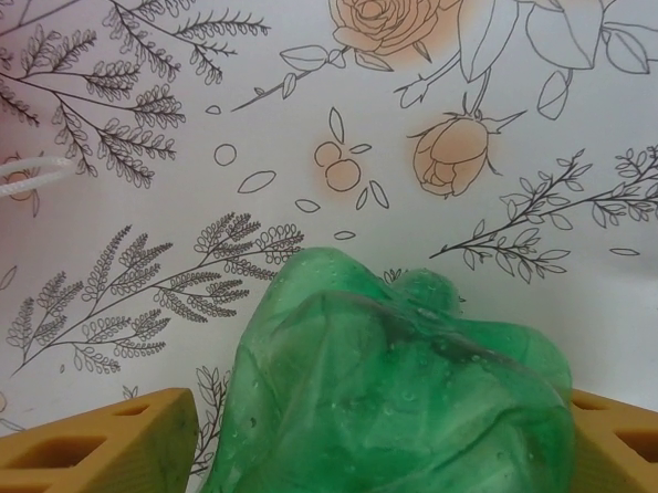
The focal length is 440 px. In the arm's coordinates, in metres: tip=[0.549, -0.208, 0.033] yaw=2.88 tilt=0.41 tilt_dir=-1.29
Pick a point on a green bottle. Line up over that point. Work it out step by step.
Green bottle: pixel (374, 400)
Where the gripper would land: (358, 407)
Error right in the image ≈ 0.008 m
Error up in the image ≈ 0.015 m
Image right, in the arm's axes = (cos(yaw), sin(yaw)) = (cos(2.88), sin(2.88)) = (-0.966, 0.259)
Image up, in the arm's axes = (-sin(yaw), cos(yaw)) = (-0.259, -0.966)
Move = error right × image right + error up × image up = 0.008 × (-0.966, 0.259) + 0.015 × (-0.259, -0.966) = (-0.012, -0.012) m
Target = tip + move = (0.549, -0.208) + (-0.012, -0.012) = (0.537, -0.220) m
Length of the move = √((-0.012)² + (-0.012)²) = 0.017 m
Lined up before moving (within 0.02 m)? 0.017 < 0.02, so yes
